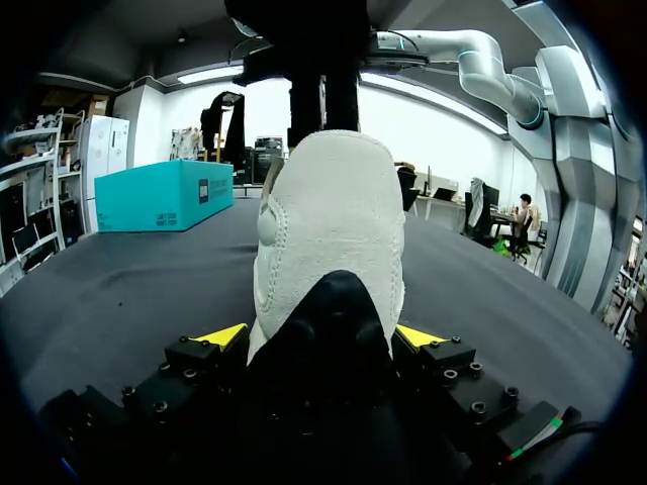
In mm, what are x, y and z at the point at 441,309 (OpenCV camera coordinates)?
(111, 58, 172)

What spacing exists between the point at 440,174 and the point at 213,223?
384.1 cm

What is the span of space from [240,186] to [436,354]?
2.810m

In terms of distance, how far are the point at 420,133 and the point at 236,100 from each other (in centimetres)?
285.2

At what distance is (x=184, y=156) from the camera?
271.5 cm

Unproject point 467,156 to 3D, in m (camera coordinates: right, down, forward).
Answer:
(2.789, -1.752, 3.123)

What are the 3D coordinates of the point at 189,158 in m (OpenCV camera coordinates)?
(-2.132, -1.439, 2.743)

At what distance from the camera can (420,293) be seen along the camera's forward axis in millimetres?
201

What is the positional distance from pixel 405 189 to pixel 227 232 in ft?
6.346

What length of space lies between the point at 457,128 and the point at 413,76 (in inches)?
53.49

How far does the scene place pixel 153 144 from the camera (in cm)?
247.8

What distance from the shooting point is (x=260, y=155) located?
248.5cm

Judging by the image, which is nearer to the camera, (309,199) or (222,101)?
(309,199)

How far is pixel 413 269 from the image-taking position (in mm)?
261

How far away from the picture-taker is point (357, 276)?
7.9 centimetres

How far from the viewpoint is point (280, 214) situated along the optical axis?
8.4 cm

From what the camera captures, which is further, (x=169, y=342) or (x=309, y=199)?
(x=169, y=342)

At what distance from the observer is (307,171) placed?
0.086 metres

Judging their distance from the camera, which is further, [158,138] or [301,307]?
[158,138]

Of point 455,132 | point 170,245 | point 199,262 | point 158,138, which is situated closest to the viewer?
point 199,262

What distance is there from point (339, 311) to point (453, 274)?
24.7 cm

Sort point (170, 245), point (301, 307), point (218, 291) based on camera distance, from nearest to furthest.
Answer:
point (301, 307), point (218, 291), point (170, 245)

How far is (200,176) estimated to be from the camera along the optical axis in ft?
1.325
